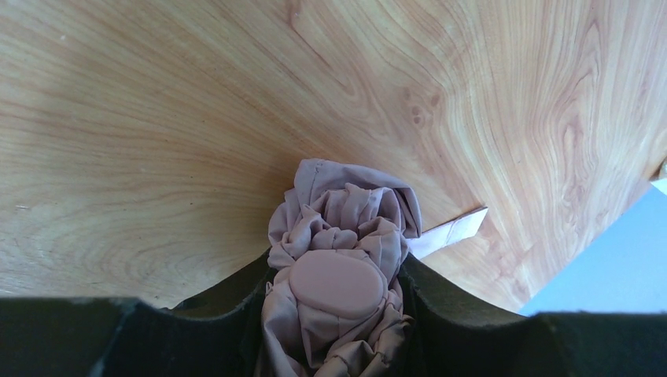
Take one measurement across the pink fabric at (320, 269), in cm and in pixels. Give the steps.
True size: about 3.5 cm
Endpoints: (271, 265), (395, 277)
Size in the image = sqrt((395 - 271)^2 + (277 - 265)^2) = 125 px
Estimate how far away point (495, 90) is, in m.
0.17
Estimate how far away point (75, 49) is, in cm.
7.3
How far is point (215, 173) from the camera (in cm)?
11.0
